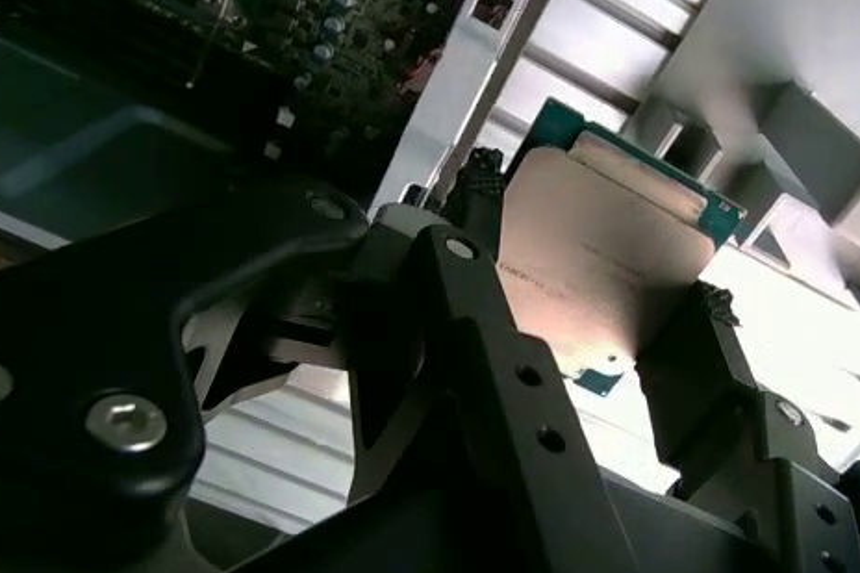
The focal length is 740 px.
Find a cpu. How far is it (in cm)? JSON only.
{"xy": [610, 264], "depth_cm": 14.3}
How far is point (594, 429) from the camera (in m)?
0.521
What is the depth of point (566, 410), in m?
0.085
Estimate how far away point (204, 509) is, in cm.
56.9
